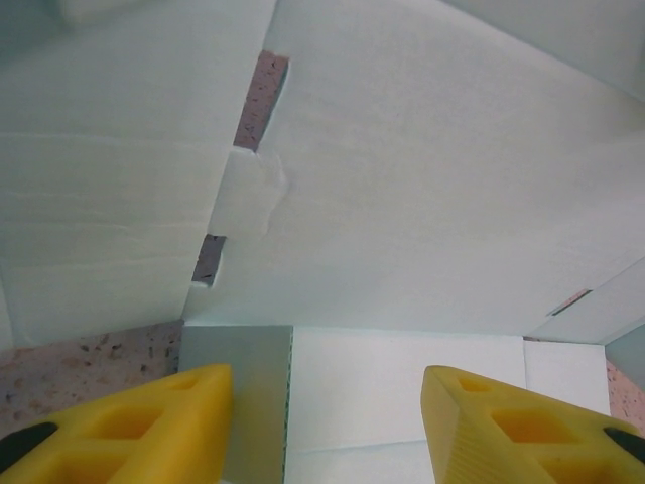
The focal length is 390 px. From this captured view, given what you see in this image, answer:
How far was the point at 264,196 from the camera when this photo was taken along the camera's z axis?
85 mm

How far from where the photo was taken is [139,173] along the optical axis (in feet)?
0.235

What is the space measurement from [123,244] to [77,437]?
0.128 feet

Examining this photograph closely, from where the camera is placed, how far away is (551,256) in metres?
0.132

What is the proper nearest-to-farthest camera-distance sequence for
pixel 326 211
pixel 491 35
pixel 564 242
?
pixel 491 35, pixel 326 211, pixel 564 242

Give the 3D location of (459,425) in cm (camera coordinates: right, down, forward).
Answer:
(2.4, 3.3, 7.0)

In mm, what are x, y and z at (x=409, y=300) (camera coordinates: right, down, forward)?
(30, 21, 135)

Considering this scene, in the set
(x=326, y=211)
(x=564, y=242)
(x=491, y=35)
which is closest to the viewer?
(x=491, y=35)

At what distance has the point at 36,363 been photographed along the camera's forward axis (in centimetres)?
11.1

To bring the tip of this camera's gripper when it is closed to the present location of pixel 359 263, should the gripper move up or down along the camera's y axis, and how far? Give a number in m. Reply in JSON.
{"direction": "up", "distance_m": 0.028}

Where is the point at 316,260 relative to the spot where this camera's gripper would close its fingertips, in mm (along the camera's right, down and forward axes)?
(-3, -29, 15)

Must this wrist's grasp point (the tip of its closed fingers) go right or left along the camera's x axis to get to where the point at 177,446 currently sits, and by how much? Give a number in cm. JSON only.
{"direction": "left", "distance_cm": 2.4}

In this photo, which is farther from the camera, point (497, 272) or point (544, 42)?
point (497, 272)

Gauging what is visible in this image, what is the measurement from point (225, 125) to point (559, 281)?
0.454 ft

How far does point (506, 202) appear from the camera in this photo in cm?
10.3

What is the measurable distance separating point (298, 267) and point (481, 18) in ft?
0.232

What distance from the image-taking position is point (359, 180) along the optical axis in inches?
3.42

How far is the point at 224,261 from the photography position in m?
0.100

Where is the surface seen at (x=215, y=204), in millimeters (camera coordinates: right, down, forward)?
(-23, -8, 83)

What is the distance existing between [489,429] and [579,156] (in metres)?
0.069

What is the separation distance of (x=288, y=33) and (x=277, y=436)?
79 millimetres

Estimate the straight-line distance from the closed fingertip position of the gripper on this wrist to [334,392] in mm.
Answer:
50

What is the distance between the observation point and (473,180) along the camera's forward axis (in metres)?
0.094

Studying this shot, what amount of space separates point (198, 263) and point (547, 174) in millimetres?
90

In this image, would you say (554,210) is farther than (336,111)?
Yes

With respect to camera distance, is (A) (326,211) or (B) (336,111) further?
(A) (326,211)

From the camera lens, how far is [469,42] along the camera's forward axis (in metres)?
0.066
